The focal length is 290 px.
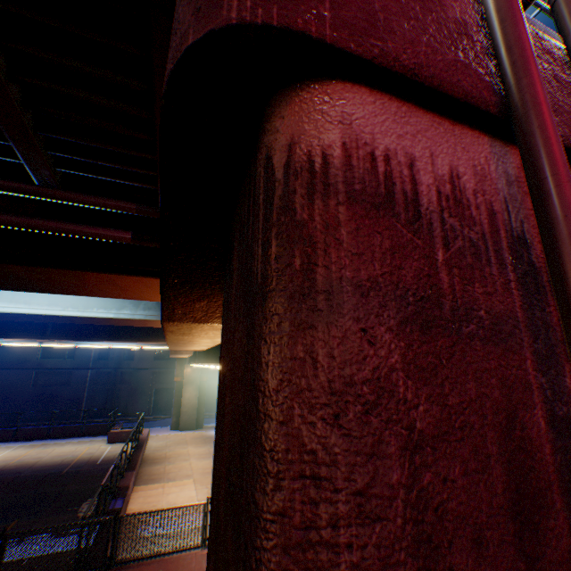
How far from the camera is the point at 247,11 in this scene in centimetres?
134

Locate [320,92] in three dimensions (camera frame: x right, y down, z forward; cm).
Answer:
(19, -102, 151)

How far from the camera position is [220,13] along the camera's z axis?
135 centimetres

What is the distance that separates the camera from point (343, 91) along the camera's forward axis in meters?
1.53

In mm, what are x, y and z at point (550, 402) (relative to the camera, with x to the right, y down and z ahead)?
(1378, 609, 1482)

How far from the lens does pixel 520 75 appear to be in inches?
70.3

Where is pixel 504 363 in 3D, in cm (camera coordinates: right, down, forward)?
(110, 39, 143)

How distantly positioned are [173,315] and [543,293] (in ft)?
12.5

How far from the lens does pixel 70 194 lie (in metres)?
4.41

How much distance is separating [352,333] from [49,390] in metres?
44.2

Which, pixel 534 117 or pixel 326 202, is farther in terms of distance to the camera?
pixel 534 117

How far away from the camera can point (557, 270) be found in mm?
1505

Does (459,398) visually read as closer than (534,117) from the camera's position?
Yes

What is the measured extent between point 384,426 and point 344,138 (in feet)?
4.39

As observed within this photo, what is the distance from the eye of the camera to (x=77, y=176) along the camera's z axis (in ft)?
15.8

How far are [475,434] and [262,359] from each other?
1.00 metres

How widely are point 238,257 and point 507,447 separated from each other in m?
1.71

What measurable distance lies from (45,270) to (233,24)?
4893 millimetres

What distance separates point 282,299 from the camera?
124 centimetres

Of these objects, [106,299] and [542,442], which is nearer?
[542,442]

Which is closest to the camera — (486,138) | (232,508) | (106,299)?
(232,508)

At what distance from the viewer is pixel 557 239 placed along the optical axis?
152cm

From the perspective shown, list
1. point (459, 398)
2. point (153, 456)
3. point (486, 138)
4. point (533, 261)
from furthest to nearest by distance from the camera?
1. point (153, 456)
2. point (486, 138)
3. point (533, 261)
4. point (459, 398)
